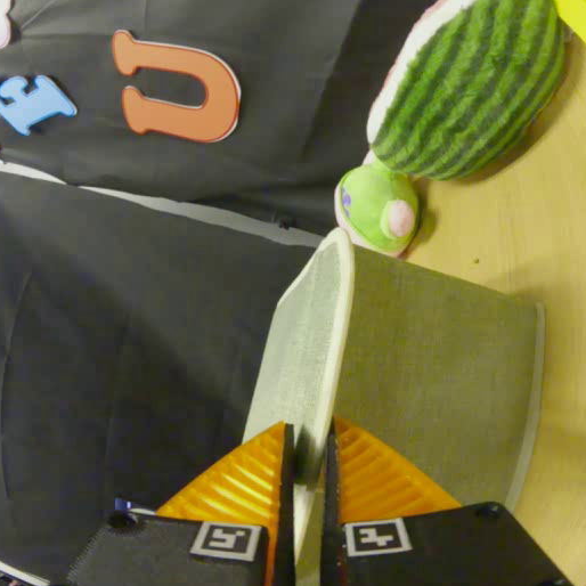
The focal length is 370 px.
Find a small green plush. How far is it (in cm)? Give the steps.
Position in the image: (380, 209)
Edges: (335, 189), (418, 228)
Apparent span = √((418 - 335)² + (228 - 189)²) = 92 px
Physical span ≈ 12.4 cm
Depth = focal length × physical span / apparent span = 370 × 12.4 / 92 = 49.9 cm
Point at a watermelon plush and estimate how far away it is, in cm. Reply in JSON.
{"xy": [479, 76], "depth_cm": 23.1}
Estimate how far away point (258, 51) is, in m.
0.504
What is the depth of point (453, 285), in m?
0.189
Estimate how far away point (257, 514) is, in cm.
7.4
